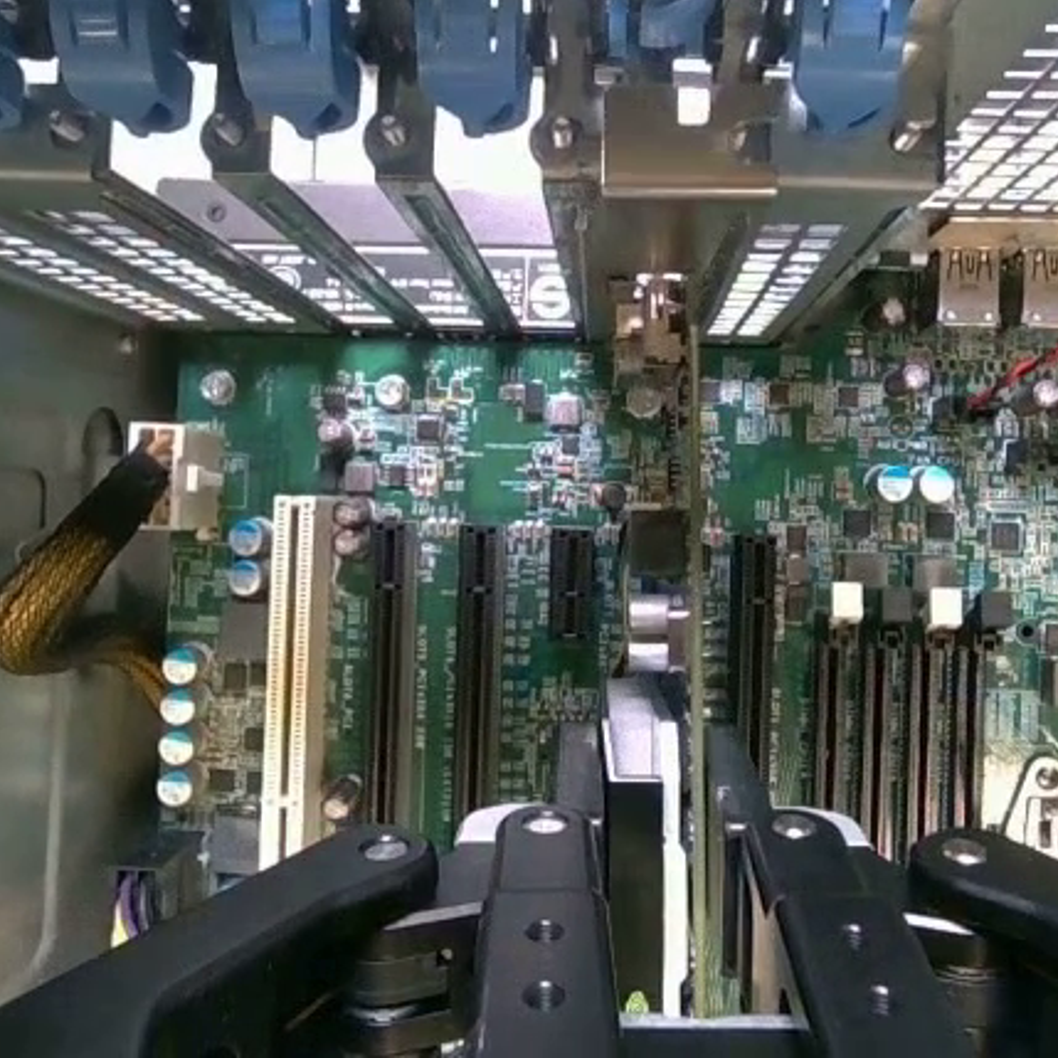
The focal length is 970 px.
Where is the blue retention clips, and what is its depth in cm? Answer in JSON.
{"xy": [279, 33], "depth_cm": 10.3}
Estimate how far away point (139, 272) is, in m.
0.167
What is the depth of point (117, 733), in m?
0.220
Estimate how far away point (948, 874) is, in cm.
10.2
